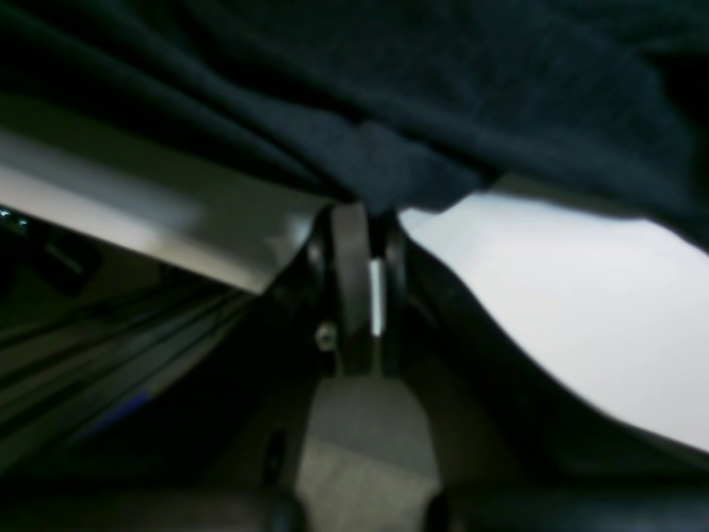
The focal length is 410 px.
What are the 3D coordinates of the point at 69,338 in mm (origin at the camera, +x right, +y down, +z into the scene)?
(-177, 45, 257)

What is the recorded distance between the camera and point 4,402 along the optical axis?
0.20 meters

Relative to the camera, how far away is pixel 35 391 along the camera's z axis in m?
0.21

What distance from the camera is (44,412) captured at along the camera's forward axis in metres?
0.21

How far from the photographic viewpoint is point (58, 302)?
0.96 metres

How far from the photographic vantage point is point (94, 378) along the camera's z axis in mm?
240

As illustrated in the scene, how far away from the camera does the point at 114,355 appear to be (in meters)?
0.26

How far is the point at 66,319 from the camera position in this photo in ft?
0.92

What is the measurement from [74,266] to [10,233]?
0.15m

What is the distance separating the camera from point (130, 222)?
0.465ft

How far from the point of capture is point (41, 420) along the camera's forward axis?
0.667 ft

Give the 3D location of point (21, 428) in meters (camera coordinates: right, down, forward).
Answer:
(-0.156, 0.076, 0.194)

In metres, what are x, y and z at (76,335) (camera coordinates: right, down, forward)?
(-0.176, 0.044, 0.263)
